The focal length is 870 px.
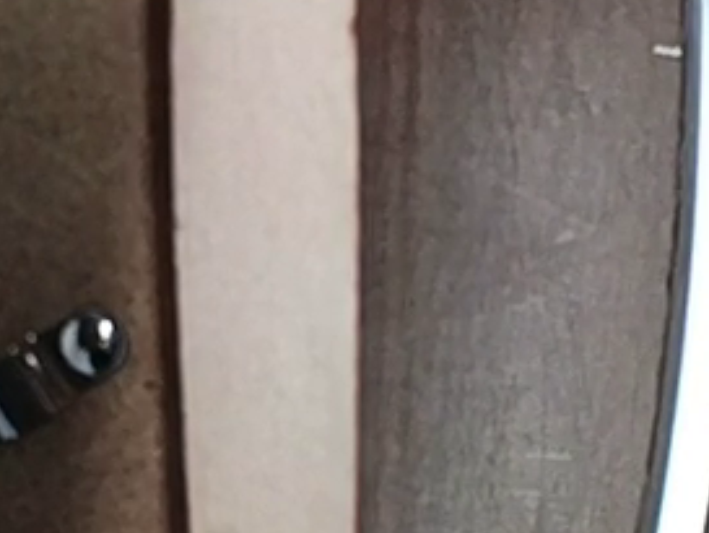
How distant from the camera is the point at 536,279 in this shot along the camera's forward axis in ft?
0.533

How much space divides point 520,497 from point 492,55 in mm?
84

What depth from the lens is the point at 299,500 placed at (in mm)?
80

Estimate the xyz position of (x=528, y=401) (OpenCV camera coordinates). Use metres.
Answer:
(0.033, 0.025, 0.161)

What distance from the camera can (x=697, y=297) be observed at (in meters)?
0.164

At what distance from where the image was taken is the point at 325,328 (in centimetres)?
7.9

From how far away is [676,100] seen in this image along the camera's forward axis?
166 mm

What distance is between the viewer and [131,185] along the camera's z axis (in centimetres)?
10.4

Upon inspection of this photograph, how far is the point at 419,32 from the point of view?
0.535 ft

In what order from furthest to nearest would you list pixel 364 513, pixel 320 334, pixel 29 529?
pixel 364 513 > pixel 29 529 > pixel 320 334

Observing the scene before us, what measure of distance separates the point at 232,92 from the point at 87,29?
1.59 inches

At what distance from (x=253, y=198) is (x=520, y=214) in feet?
0.312

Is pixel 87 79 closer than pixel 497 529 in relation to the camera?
Yes

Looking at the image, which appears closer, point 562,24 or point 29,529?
point 29,529

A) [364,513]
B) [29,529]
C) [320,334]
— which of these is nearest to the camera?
[320,334]

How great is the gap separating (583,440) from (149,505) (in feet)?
0.303

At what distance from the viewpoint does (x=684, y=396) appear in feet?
0.535

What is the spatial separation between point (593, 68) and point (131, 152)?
9.9cm

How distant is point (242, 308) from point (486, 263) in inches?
3.59

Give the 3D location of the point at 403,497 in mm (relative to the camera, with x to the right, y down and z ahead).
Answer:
(10, 43, 159)

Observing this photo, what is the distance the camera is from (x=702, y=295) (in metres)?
0.164

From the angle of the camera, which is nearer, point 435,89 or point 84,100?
point 84,100

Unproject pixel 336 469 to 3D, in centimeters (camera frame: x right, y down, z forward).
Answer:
(-0.2, 1.9, 8.1)
